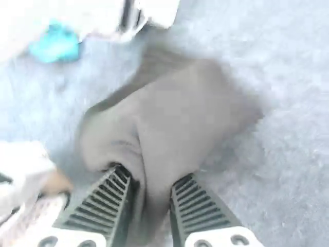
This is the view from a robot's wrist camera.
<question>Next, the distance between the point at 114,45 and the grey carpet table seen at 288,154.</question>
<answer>About 0.269 meters</answer>
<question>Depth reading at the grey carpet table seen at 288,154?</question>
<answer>About 0.304 meters</answer>
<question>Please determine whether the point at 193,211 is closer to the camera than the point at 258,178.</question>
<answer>Yes</answer>
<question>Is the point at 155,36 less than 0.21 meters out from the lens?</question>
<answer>No</answer>
